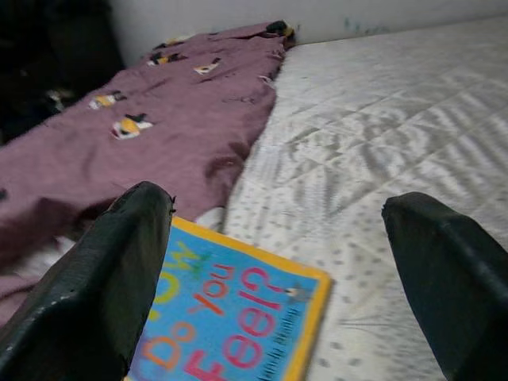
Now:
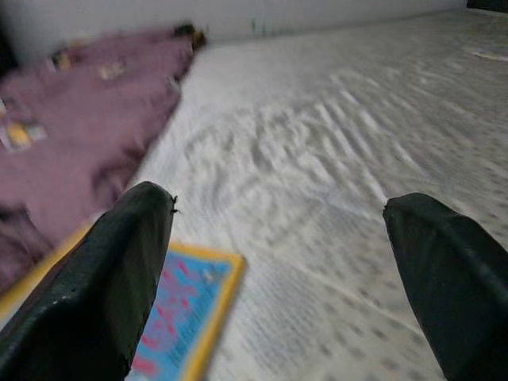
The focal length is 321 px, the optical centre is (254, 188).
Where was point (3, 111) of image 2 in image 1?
[112, 102]
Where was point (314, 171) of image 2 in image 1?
[442, 181]
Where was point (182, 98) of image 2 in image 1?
[279, 98]
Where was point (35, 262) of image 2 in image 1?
hidden
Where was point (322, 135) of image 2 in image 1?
[444, 141]
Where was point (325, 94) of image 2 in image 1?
[439, 96]
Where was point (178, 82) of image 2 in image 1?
[272, 80]
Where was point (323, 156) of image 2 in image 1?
[449, 165]
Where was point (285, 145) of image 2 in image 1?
[400, 150]
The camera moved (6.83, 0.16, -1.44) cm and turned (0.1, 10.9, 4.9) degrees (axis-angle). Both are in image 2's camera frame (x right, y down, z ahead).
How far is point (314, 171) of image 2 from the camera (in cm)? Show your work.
Match in image 1: (442, 181)
Lens distortion: small
Without the rotation = (442, 181) rotated by (-0.1, -10.9, -4.9) degrees = (366, 170)
Disparity in x = 366 − 314 = 52 px
Pixels from centre = 366 − 254 = 112 px
Depth = (focal length × move right − pixels from centre × move ahead) / disparity = (321 × 6.83 − 112 × (-1.44)) / 52 = (2192.43 − (-161.28)) / 52 = 2353.71 / 52 = 45.3 cm
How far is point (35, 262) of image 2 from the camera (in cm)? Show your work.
Match in image 1: hidden, so can't triangulate
Depth ≈ 31.5 cm
